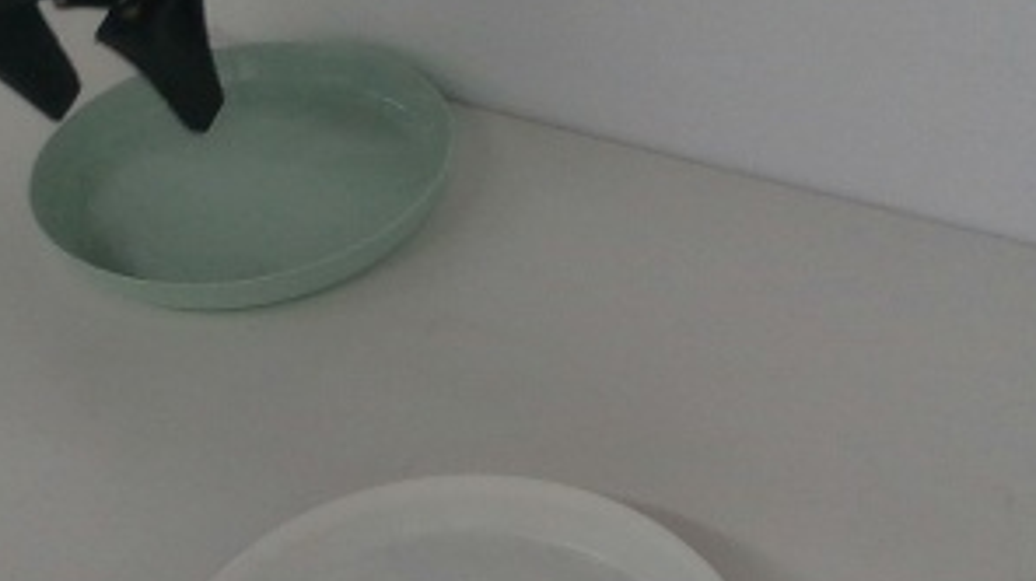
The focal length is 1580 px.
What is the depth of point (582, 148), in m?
0.699
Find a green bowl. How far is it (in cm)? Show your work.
Pixel: (215, 222)
Endpoints: (58, 241), (447, 111)
Span in the image = sqrt((447 - 58)^2 + (241 - 111)^2) = 410 px
True span ≈ 18.0 cm
Distance from the camera = focal length * true span / span in the image = 1580 * 18.0 / 410 = 69.4 cm
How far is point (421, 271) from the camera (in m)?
0.649
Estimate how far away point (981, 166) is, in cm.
61.6
